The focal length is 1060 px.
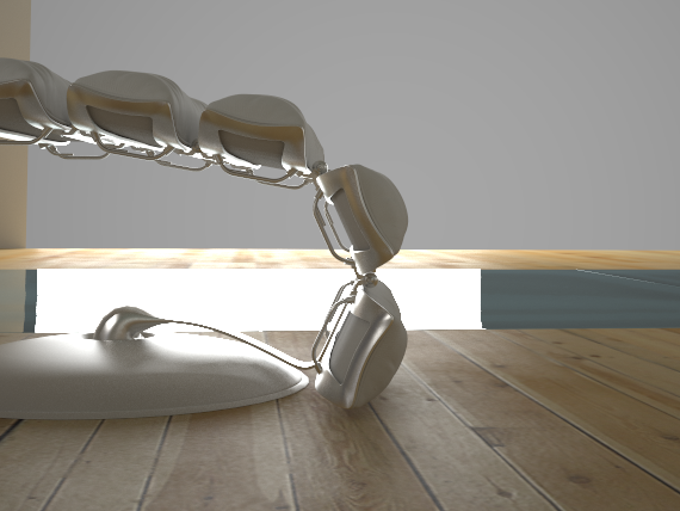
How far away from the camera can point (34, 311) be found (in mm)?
2634

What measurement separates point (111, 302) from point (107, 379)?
5.22ft

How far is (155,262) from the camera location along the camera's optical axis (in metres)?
5.27

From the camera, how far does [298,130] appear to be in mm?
1238

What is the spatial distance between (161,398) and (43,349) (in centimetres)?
23

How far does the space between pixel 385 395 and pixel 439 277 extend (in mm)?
2669

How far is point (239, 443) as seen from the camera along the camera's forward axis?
114 cm

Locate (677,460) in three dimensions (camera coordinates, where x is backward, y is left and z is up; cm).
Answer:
(-105, -33, -20)

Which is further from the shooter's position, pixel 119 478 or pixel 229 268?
pixel 229 268

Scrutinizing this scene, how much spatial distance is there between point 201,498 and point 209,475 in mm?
78

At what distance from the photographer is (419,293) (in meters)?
3.27

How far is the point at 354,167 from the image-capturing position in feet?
4.07

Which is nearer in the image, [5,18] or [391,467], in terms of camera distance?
[391,467]

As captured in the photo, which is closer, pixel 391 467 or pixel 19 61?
pixel 391 467

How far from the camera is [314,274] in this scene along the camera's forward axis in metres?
4.28

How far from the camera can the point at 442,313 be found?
2.60 m

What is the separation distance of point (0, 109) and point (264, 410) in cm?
49

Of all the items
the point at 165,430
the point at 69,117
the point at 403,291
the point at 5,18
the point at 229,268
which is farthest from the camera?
the point at 5,18

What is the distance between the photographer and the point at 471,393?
1.45 metres

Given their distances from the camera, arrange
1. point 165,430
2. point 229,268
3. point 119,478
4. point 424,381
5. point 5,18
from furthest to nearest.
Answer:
point 5,18 → point 229,268 → point 424,381 → point 165,430 → point 119,478

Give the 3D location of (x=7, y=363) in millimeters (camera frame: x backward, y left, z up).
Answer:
(-1390, 424, -136)

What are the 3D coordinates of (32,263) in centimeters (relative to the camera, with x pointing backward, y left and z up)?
(-508, 145, -3)

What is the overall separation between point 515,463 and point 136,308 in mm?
677
